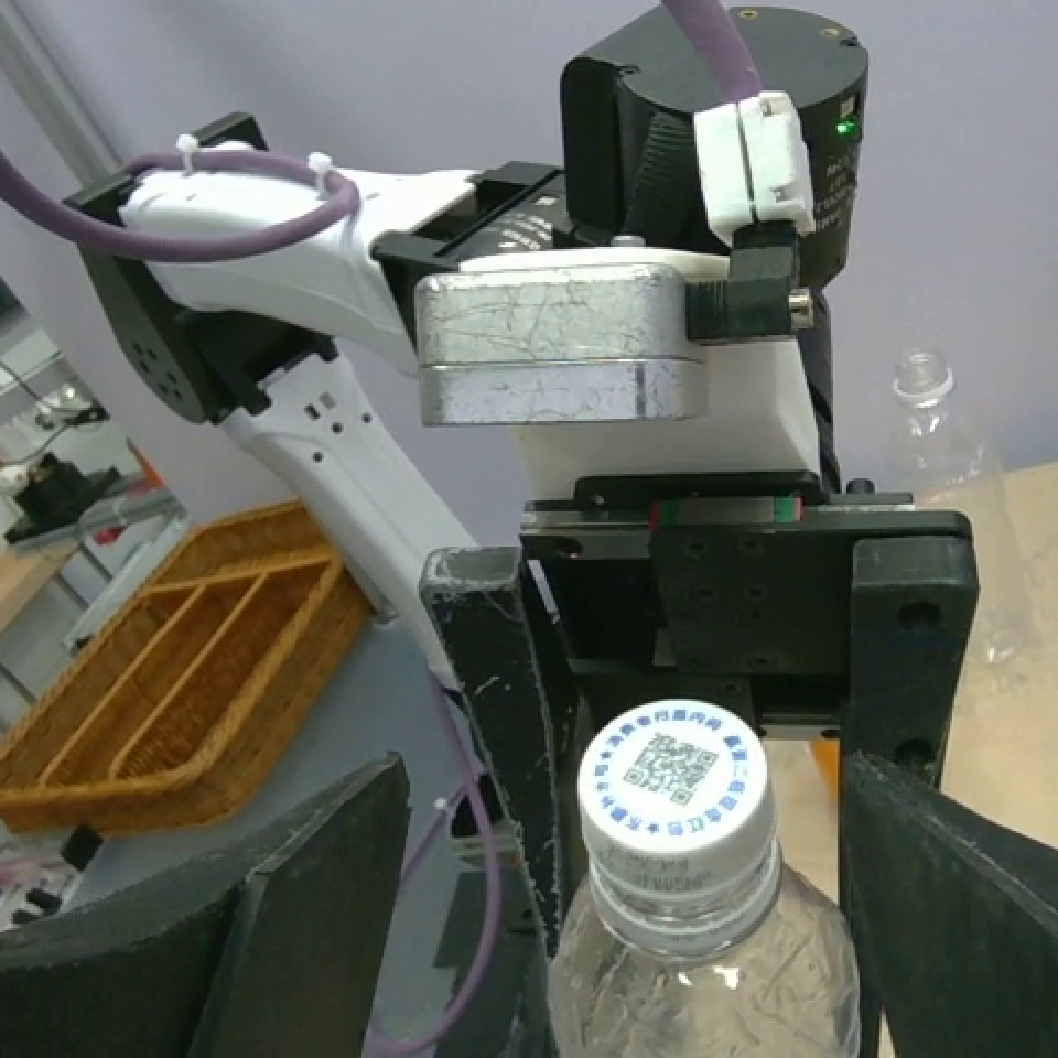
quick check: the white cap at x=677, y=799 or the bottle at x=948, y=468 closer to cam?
The white cap, by the look of it.
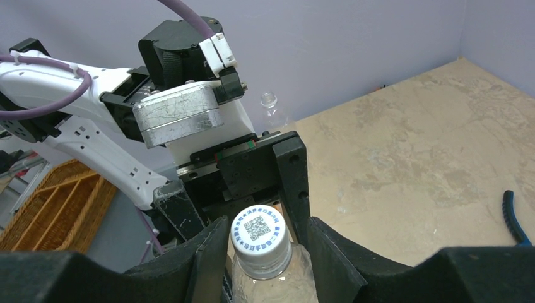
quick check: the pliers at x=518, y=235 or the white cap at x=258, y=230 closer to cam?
The white cap, by the look of it.
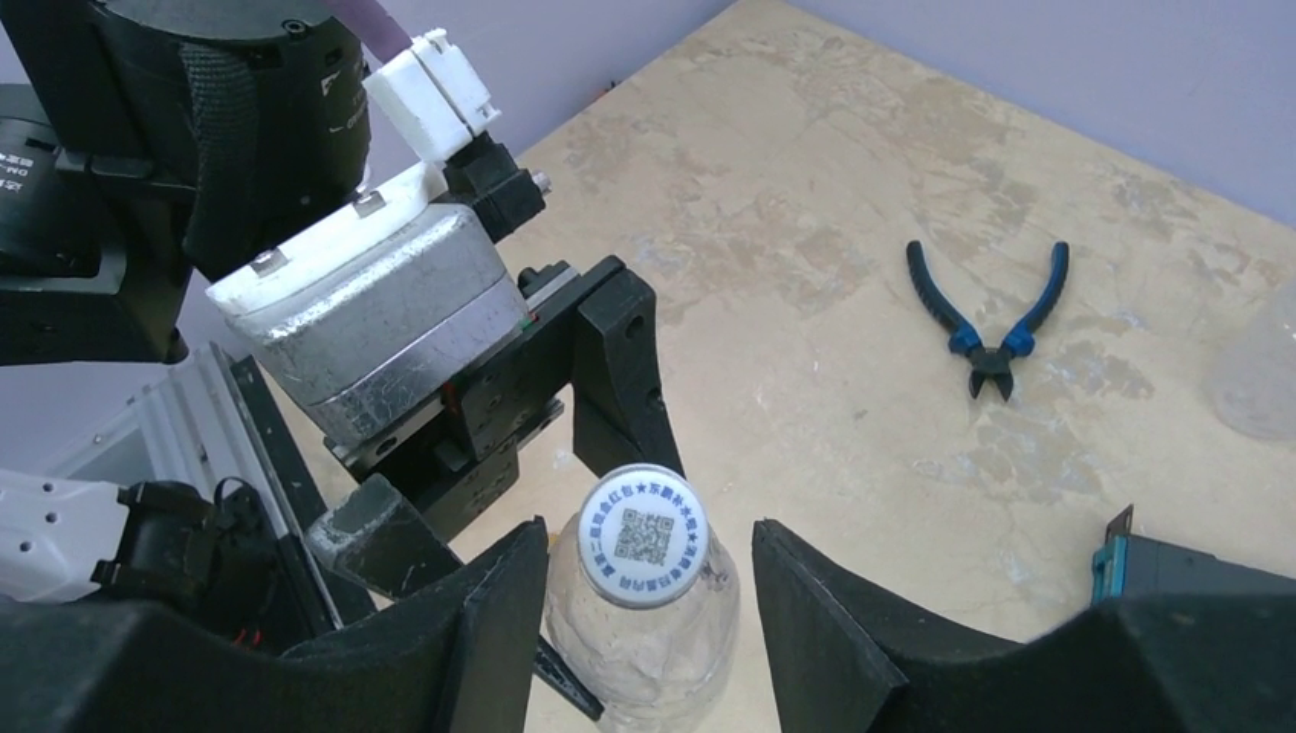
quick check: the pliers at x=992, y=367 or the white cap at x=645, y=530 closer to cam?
The white cap, by the look of it.
